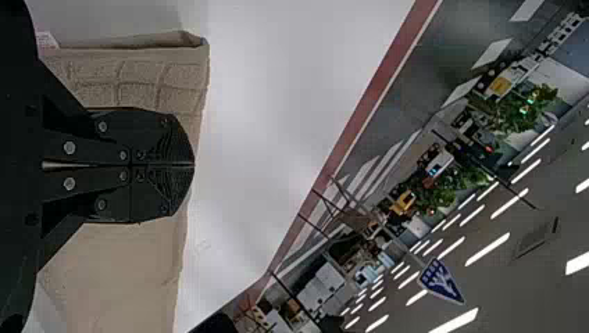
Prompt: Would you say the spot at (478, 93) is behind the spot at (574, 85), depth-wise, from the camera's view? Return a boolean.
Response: False

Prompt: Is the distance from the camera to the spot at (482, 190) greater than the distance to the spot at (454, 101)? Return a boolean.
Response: True

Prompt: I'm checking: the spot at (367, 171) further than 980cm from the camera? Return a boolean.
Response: False

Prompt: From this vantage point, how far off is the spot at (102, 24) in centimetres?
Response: Roughly 19cm

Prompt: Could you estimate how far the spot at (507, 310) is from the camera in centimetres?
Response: Roughly 383cm

